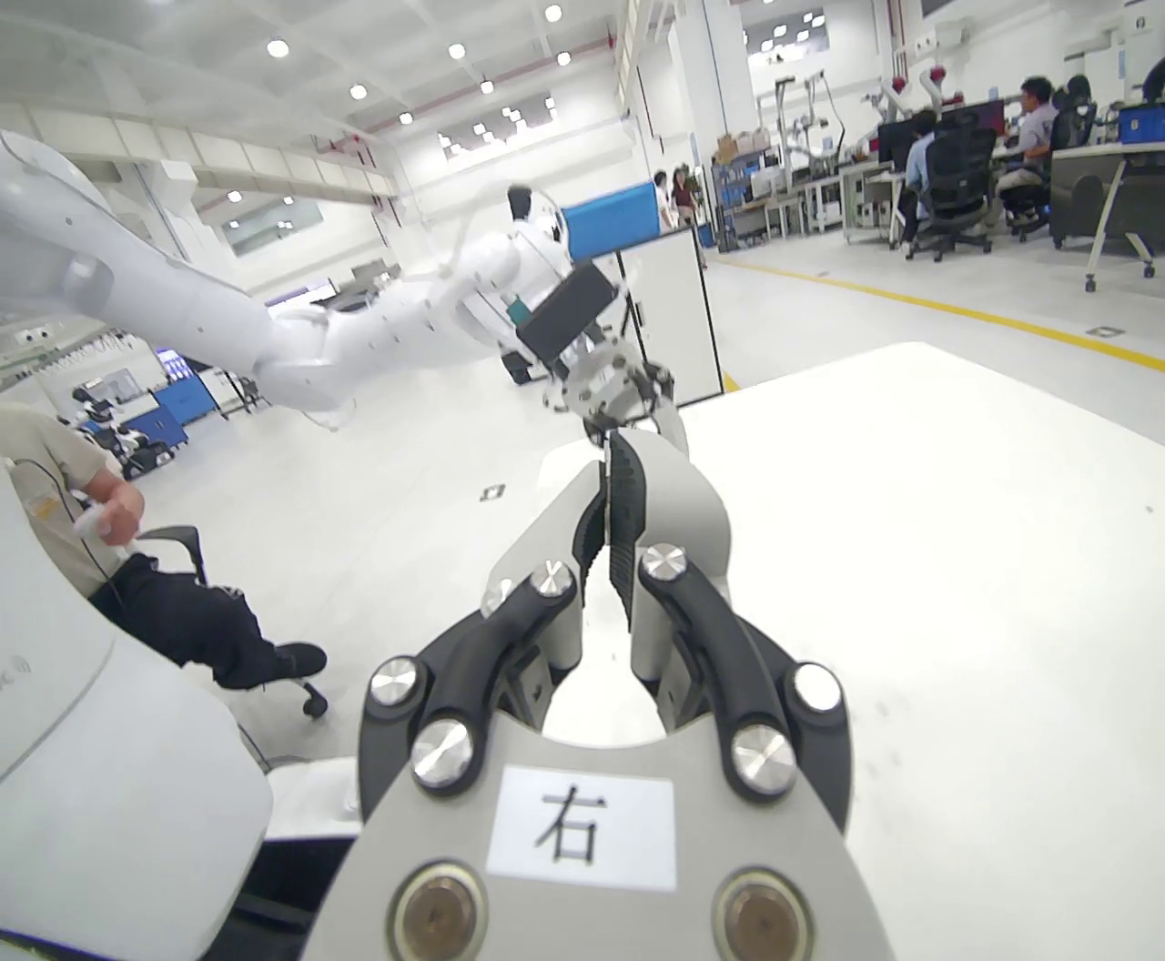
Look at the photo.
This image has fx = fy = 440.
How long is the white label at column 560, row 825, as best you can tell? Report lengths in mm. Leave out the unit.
23

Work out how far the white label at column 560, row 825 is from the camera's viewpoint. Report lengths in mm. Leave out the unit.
54

